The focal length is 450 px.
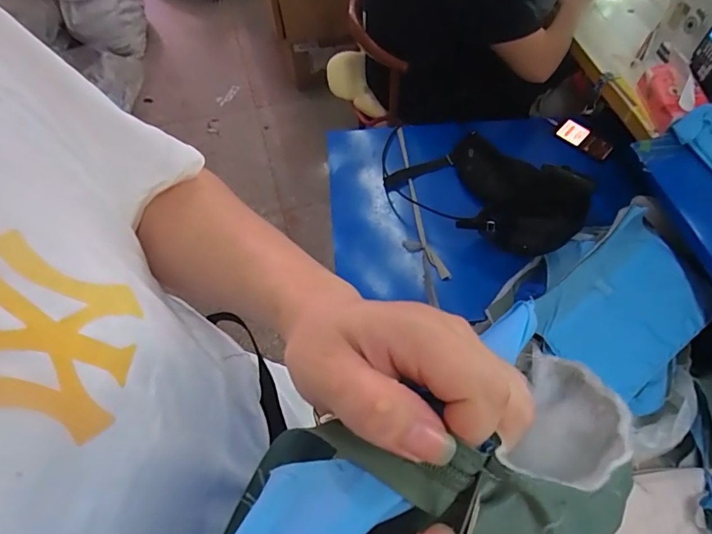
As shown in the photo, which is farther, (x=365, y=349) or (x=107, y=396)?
(x=107, y=396)

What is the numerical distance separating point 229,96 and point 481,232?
1295 millimetres

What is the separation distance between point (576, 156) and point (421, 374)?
1058 millimetres

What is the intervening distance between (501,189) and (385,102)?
0.458 metres

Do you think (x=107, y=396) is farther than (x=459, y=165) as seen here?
No

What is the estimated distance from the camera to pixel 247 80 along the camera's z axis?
1845 millimetres

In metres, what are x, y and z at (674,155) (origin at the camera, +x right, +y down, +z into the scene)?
(0.643, -0.225, 0.841)

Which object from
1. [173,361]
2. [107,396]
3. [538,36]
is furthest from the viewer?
[538,36]

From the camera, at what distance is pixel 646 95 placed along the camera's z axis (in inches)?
36.56

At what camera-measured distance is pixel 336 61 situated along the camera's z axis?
127.7 centimetres

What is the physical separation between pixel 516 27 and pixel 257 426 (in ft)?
4.047

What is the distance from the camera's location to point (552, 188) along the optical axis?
0.959 metres

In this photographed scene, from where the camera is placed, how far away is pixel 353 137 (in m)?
1.184

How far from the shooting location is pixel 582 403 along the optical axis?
213 millimetres

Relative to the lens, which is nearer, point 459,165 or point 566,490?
point 566,490

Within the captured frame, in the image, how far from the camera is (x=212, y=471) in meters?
0.281

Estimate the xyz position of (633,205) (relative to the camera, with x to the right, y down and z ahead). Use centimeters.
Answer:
(57.4, -12.8, 86.8)

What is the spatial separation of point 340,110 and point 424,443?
1770mm

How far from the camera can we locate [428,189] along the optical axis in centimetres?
103.0

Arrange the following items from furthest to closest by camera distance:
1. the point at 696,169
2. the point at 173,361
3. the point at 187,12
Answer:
the point at 187,12, the point at 696,169, the point at 173,361

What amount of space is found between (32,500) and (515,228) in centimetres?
86.6

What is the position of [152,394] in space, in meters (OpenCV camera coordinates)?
(-0.103, 0.066, 0.244)

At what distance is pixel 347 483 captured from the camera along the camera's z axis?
0.576 feet
